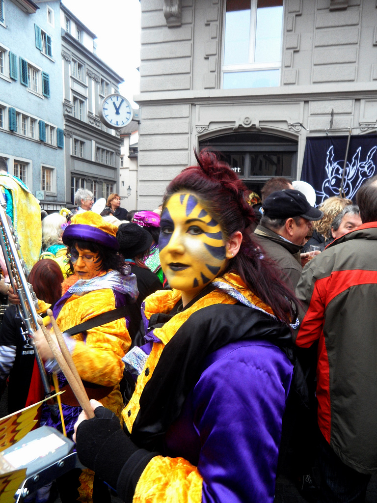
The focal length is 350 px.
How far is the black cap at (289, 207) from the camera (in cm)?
146.0
